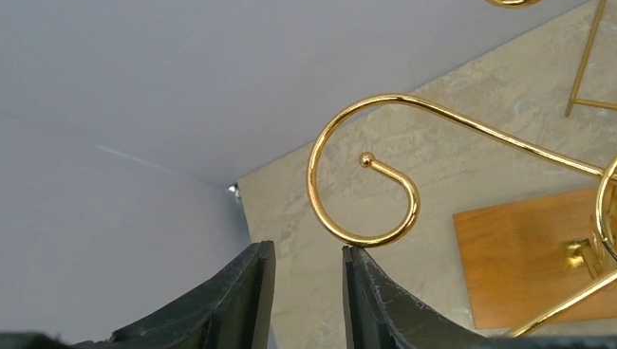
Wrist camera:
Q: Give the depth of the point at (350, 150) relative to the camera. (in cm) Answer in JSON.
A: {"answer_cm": 53.4}
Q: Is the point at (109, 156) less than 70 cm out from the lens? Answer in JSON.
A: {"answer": true}
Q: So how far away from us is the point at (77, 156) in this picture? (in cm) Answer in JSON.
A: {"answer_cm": 42.1}
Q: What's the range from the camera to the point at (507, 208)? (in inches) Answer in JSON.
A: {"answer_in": 16.2}
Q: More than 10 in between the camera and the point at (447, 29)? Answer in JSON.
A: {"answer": true}
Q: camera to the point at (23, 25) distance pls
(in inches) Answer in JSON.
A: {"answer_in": 12.1}
